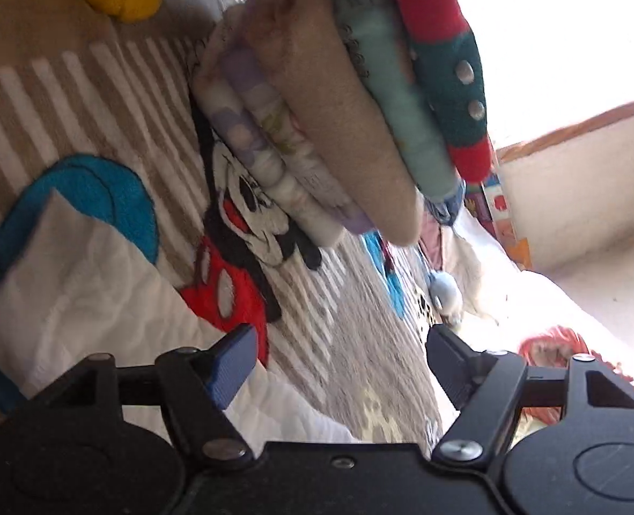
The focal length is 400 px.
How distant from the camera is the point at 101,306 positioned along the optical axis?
129mm

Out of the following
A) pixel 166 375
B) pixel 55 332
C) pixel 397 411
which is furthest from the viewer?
pixel 397 411

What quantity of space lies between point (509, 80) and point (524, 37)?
8.38 inches

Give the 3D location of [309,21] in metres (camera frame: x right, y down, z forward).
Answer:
(-0.006, -0.137, 0.204)

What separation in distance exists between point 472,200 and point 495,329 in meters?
0.736

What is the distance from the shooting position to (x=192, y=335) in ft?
0.574

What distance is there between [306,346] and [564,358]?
37.86 inches

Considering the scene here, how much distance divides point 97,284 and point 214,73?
204 mm

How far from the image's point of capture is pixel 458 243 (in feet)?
4.427

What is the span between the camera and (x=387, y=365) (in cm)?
48.7

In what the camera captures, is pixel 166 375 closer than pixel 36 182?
Yes

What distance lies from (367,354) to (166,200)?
0.302m

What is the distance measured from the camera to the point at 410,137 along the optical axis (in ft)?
0.936

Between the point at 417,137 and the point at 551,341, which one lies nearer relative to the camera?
the point at 417,137

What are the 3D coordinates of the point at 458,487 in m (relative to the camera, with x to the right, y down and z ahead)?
(0.022, 0.037, 0.053)

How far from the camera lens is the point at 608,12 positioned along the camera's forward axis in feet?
3.848

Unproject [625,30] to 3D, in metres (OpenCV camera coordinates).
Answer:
(1.405, -1.037, 1.195)

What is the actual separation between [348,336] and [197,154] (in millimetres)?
238

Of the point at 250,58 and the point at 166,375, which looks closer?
the point at 166,375

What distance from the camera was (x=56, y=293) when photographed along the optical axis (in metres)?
0.117

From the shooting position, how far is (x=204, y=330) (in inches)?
7.29

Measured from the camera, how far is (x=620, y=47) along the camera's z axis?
4.099 ft

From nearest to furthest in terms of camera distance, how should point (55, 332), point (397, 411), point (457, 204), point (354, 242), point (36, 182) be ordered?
point (55, 332)
point (36, 182)
point (397, 411)
point (354, 242)
point (457, 204)
